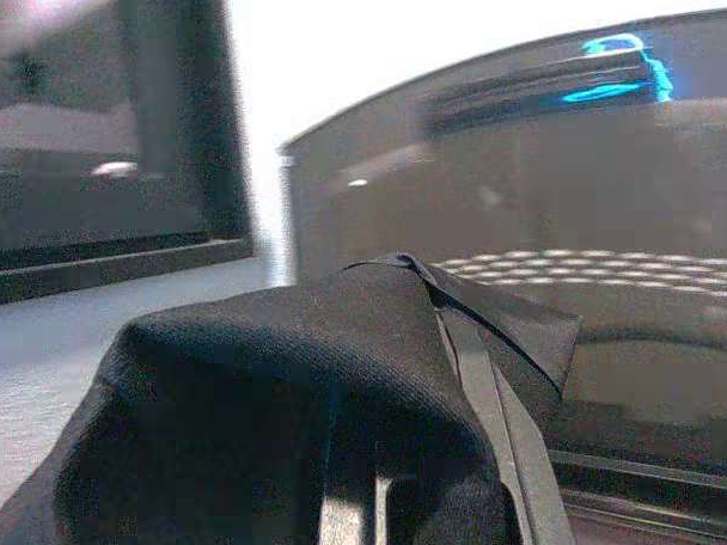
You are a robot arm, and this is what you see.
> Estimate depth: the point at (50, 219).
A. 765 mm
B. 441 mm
B
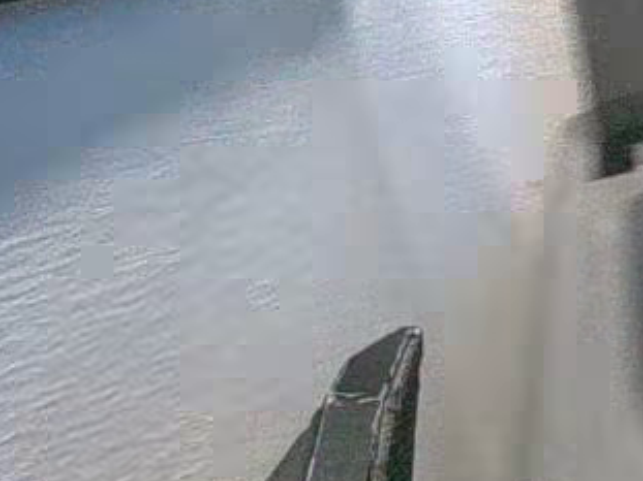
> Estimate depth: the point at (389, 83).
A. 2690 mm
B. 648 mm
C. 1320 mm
B
